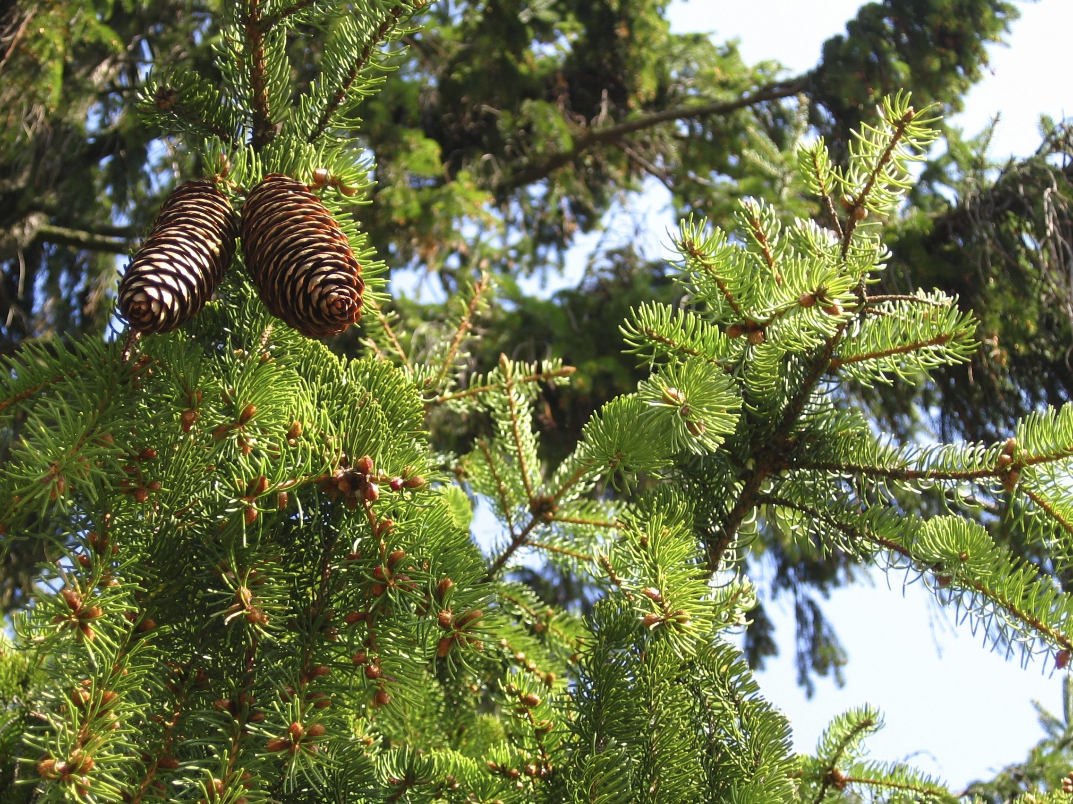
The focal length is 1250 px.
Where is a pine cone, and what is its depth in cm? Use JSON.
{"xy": [300, 257], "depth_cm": 58.9}
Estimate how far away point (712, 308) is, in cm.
63.1
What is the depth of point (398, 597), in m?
0.60
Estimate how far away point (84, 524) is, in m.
0.60
